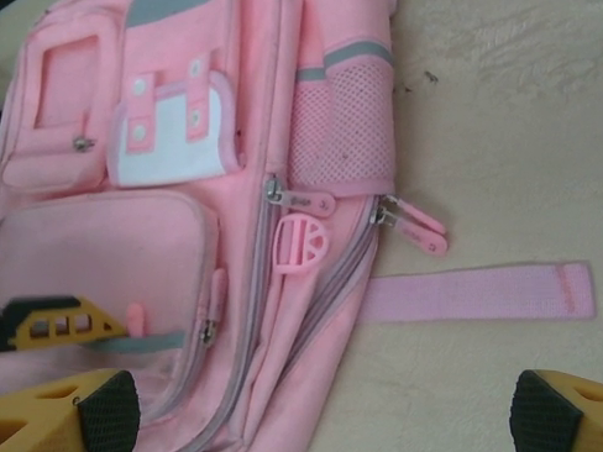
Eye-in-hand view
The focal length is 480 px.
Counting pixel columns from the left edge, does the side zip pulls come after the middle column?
Yes.
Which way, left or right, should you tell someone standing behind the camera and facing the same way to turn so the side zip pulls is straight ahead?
Right.
